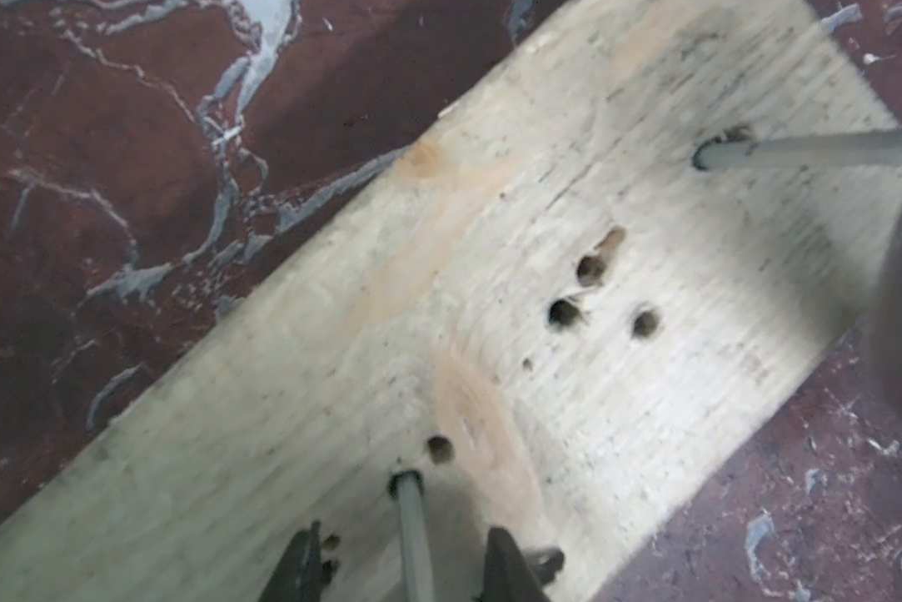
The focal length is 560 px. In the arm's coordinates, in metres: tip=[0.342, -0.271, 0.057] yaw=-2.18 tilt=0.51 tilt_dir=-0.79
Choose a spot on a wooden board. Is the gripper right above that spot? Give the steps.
Wooden board: pixel (394, 343)
Going straight down, the gripper lands at: (401, 552)
Offset right in the image ≈ -0.001 m
Offset up in the image ≈ 0.033 m
Image right, in the arm's axes = (cos(yaw), sin(yaw)) = (cos(-2.18), sin(-2.18)) = (-0.572, -0.820)
Image up, in the arm's axes = (-sin(yaw), cos(yaw)) = (0.820, -0.572)
Move = offset right × image right + offset up × image up = -0.001 × (-0.572, -0.820) + 0.033 × (0.820, -0.572) = (0.028, -0.018) m
Goal = tip + move = (0.342, -0.271) + (0.028, -0.018) = (0.370, -0.289) m
Distance to move = √(0.028² + (-0.018)²) = 0.033 m
Lined up (within 0.02 m)? 0.033 ≥ 0.02, so no
